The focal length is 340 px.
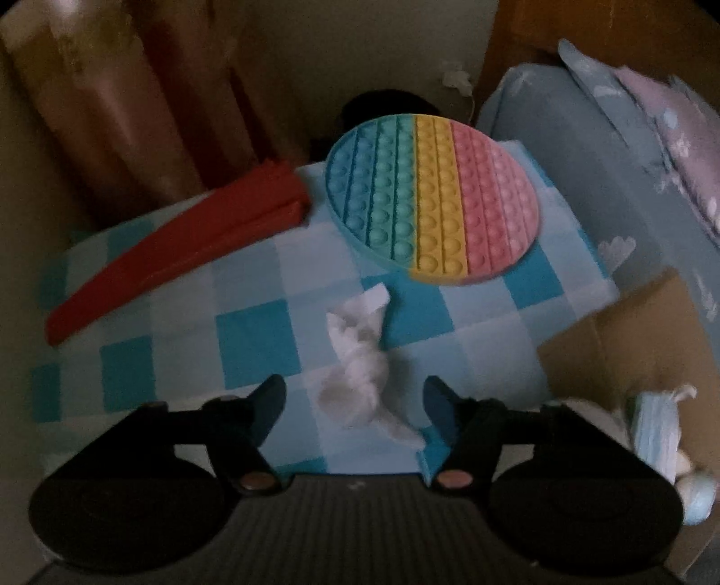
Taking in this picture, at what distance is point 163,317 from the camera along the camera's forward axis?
234mm

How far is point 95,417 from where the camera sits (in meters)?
0.20

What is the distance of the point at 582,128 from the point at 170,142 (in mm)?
777

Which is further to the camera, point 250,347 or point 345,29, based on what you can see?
point 345,29

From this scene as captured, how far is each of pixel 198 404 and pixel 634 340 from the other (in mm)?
360

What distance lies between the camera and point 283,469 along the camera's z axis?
0.19 meters

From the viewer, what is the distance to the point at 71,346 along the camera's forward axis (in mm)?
220

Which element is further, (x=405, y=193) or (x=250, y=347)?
(x=405, y=193)

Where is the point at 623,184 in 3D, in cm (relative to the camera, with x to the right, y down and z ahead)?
(53.9, -23.7, 48.2)

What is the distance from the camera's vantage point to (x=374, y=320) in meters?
0.22

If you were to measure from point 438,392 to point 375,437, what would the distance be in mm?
102

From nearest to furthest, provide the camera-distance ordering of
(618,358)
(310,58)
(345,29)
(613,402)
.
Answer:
1. (613,402)
2. (618,358)
3. (345,29)
4. (310,58)

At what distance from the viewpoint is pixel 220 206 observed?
0.25m

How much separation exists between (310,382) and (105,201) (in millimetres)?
429

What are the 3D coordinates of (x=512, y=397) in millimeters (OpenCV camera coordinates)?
(111, 68, 214)

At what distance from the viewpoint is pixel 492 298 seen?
0.25 metres

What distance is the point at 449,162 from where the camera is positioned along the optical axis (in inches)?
11.36

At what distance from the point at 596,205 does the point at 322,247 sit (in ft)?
2.12

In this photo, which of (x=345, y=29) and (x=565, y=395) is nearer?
(x=565, y=395)

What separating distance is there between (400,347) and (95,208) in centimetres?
48.1

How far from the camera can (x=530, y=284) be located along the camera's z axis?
25.3 cm

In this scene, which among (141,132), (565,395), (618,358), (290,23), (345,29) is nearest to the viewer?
(565,395)

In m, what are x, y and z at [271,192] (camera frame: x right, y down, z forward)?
(-0.068, -0.088, 0.254)
